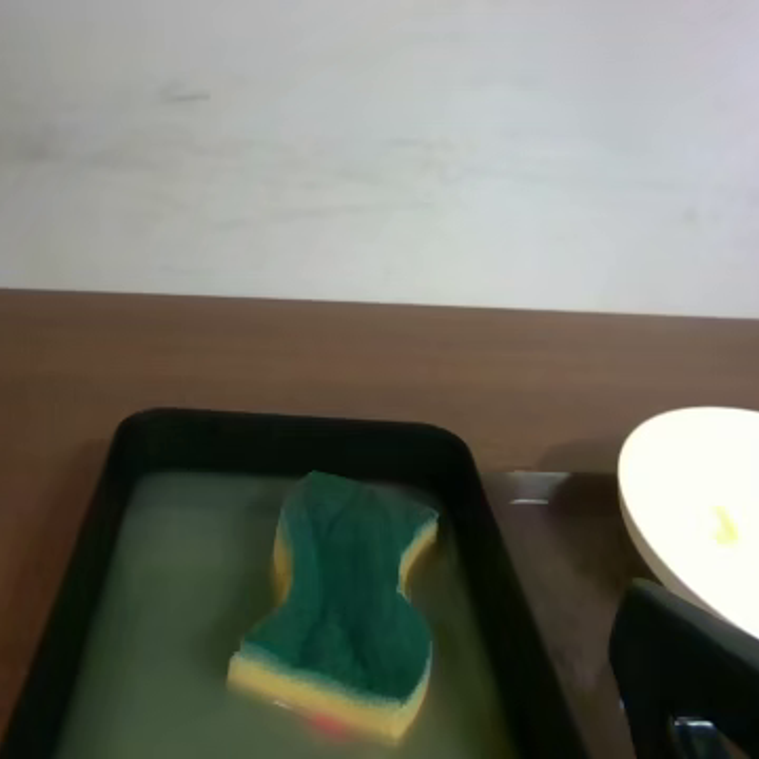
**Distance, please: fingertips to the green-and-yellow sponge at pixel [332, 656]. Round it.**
18 cm

